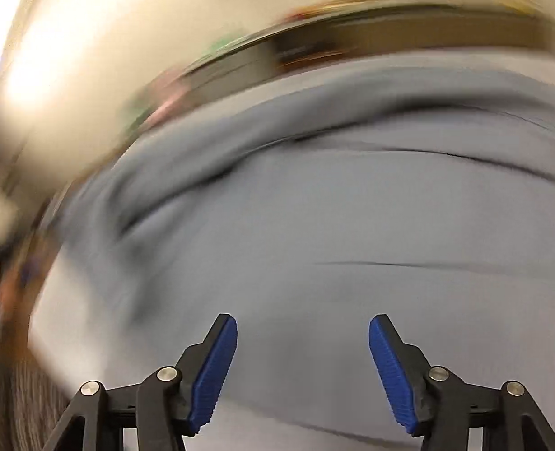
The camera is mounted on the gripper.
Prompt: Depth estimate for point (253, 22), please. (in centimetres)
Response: 142.7 centimetres

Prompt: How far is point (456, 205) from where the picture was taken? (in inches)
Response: 8.6 inches

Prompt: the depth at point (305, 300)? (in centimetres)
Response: 23.1 centimetres

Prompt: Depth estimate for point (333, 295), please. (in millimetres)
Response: 222 millimetres

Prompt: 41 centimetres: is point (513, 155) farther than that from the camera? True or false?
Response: false

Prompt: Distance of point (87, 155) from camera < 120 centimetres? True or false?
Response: false

